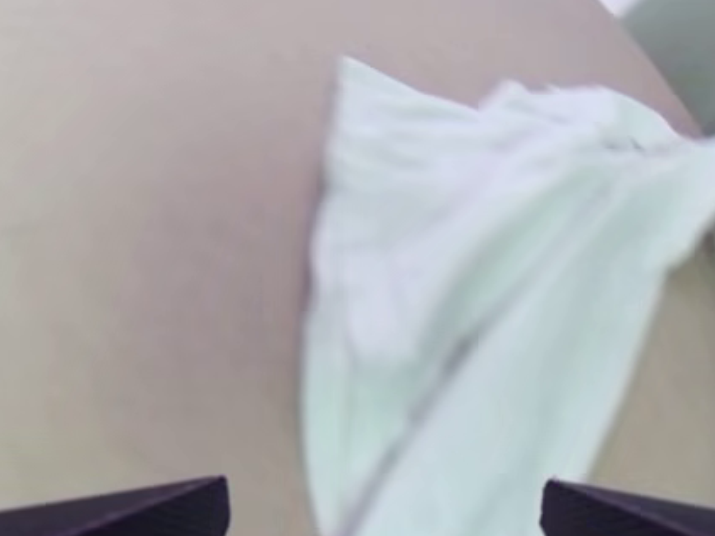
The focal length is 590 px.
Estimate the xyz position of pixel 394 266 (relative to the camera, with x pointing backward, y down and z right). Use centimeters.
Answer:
(-30.0, -0.1, 1.9)

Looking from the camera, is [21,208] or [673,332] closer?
[21,208]

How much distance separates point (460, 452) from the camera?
26.8cm

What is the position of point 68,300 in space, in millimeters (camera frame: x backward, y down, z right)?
(-226, 11, -122)

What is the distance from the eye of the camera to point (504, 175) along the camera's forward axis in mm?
358

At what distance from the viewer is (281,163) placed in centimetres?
31.5

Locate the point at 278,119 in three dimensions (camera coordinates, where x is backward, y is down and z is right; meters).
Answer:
(-0.331, -0.087, -0.046)

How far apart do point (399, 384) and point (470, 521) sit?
0.075 m

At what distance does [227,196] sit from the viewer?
28.8 cm

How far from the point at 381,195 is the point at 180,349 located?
14.4cm

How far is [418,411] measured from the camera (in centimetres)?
27.3

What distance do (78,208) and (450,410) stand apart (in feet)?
0.661

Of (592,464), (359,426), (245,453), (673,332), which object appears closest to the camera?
(245,453)

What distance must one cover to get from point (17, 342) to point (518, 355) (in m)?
0.246

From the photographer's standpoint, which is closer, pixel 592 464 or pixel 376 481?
pixel 376 481

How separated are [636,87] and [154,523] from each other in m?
0.723

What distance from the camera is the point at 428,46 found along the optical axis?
17.60 inches

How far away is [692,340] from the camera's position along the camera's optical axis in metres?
0.425

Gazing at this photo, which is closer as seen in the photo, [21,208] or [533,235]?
[21,208]

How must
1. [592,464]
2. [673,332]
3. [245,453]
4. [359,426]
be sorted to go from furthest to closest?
[673,332] > [592,464] > [359,426] > [245,453]

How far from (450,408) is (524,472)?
2.22 inches

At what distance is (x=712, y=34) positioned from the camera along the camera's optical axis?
4.094ft

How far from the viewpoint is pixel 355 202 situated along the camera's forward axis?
12.43 inches
